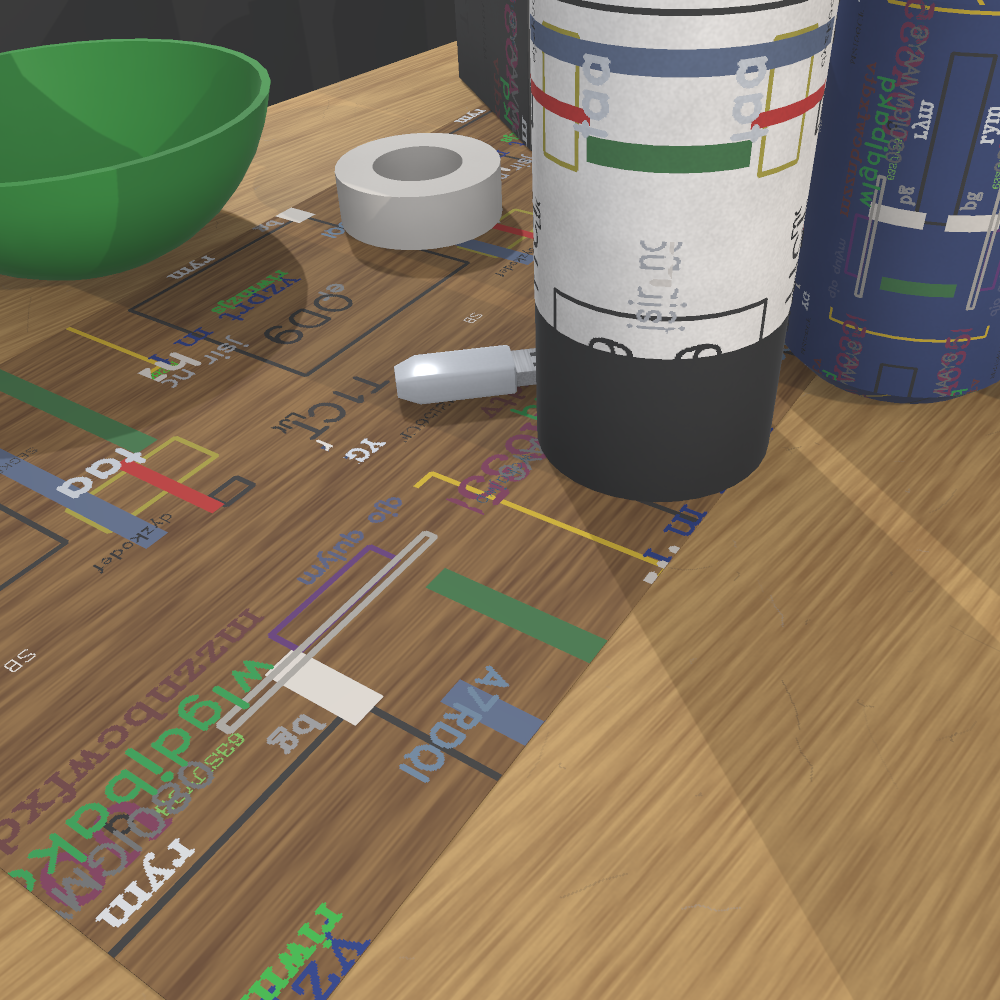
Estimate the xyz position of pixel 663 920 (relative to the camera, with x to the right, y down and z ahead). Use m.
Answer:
(0.027, 0.068, 0.169)

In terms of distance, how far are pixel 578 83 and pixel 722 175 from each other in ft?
0.106

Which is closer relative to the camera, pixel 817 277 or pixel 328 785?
pixel 328 785

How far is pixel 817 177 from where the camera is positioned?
25.9 centimetres

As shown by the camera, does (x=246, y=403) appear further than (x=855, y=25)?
Yes

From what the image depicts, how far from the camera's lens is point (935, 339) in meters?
0.259

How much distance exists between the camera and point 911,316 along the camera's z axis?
0.840ft

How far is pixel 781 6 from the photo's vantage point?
18.3 centimetres

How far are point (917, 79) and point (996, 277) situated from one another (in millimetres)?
53

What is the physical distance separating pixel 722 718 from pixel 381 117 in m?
0.350

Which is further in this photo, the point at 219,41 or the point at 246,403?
the point at 219,41

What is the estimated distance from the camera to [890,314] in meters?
0.258

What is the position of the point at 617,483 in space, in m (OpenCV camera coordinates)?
(0.028, -0.004, 0.250)

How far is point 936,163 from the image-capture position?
0.763 ft

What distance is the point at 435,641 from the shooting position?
0.218m

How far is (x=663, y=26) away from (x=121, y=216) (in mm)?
191

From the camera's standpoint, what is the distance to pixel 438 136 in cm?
38.9
